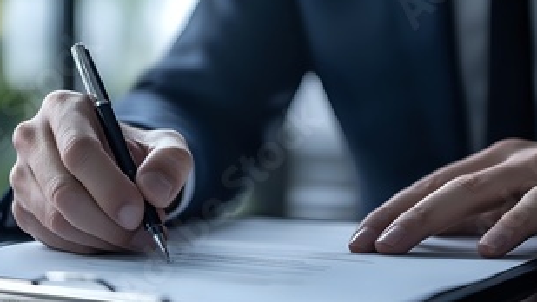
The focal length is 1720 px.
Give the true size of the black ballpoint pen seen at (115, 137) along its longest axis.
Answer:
13.9 centimetres
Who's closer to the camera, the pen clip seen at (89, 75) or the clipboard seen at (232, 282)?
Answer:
the clipboard
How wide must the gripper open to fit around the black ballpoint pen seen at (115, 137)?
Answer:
0.9 centimetres
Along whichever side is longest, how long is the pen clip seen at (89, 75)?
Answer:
3.9 centimetres
